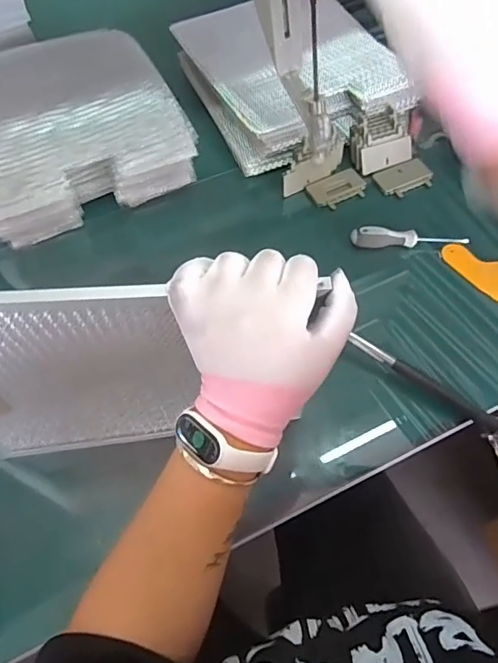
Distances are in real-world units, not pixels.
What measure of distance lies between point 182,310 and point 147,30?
3.463 feet

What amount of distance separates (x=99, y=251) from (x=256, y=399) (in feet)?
1.754

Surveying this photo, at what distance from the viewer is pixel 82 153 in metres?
0.647

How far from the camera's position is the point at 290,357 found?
12.63 inches

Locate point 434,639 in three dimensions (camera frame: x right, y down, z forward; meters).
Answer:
(0.107, 0.178, 0.288)

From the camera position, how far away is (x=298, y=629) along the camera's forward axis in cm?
33.8

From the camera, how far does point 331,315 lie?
0.330 m

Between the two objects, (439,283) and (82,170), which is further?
(439,283)

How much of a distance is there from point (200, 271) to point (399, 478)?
1.073 m

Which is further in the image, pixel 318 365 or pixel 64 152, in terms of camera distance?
pixel 64 152

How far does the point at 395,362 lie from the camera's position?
0.584 meters

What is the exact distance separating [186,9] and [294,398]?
1065 millimetres

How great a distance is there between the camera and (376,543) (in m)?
0.711

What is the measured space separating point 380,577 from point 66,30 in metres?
1.264

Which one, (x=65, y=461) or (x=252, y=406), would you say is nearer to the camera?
(x=252, y=406)

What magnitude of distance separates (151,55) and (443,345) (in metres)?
0.917

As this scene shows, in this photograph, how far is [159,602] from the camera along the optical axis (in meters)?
0.338

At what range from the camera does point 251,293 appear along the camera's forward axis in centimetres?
30.8

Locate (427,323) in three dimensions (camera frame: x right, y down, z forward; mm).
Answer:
(364, -16, 1016)

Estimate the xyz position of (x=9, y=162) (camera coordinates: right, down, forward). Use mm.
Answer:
(-304, -215, 631)

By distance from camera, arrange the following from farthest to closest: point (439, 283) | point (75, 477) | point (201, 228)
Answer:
1. point (439, 283)
2. point (201, 228)
3. point (75, 477)

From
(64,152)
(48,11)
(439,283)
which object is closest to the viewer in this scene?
(64,152)

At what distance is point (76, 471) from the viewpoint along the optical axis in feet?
2.356
